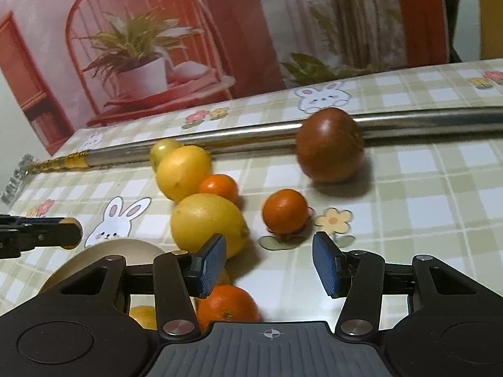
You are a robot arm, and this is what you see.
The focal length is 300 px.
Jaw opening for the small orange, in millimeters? 37 mm
